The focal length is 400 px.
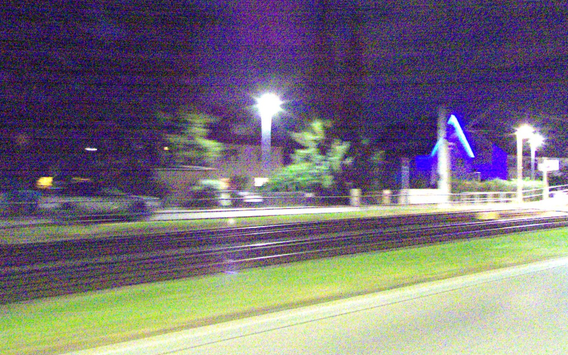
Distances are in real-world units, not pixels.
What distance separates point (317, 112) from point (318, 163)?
130 inches

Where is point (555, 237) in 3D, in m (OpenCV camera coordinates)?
(6.30, 1.34, 9.85)

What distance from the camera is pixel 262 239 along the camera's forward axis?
10.1 m

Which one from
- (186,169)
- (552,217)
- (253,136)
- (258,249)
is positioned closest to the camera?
(258,249)

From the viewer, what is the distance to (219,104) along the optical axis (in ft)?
143

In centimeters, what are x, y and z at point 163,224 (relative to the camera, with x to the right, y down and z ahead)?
(-417, 156, 1332)

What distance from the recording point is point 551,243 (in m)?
8.74

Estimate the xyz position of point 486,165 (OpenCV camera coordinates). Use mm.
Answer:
(32579, -1960, 67453)

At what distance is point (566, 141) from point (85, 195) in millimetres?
87785

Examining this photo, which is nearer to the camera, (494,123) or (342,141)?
(342,141)

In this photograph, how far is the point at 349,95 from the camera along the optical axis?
95.5 ft

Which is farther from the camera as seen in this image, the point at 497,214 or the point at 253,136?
the point at 253,136

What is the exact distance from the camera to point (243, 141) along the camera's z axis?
134 feet

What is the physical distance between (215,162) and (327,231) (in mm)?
27538

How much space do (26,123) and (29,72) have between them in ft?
13.7

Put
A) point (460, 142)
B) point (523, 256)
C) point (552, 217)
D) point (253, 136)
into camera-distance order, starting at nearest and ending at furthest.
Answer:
point (523, 256) → point (552, 217) → point (253, 136) → point (460, 142)

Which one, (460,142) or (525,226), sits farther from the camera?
(460,142)

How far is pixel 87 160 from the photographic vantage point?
21779mm

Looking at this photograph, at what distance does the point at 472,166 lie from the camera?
71049mm

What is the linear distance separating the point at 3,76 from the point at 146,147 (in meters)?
8.33

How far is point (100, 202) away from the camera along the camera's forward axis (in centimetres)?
1404

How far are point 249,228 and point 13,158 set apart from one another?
12468 millimetres

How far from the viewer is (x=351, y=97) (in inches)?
1136
